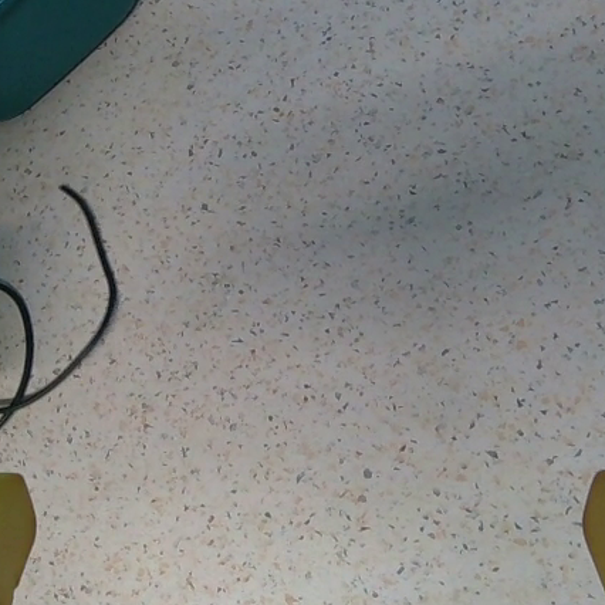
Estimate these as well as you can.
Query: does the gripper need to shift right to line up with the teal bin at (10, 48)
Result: Nope
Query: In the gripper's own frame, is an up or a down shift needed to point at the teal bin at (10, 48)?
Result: Up
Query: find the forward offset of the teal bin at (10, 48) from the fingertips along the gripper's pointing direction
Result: Around 22.2 cm
